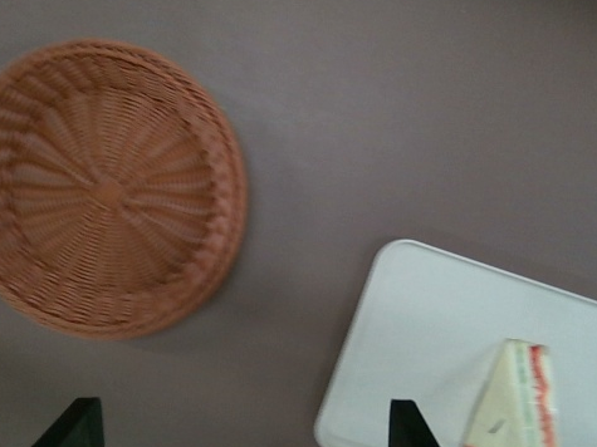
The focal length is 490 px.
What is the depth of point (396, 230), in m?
0.540
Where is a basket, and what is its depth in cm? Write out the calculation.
Pixel: (99, 180)
Endpoints: (98, 40), (98, 338)
Size in pixels = 338 - 40 = 298 px
Physical size: about 29.0 cm
Depth = focal length * physical size / size in pixels = 490 * 29.0 / 298 = 47.7 cm
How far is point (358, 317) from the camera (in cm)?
55.0
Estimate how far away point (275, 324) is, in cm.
55.3
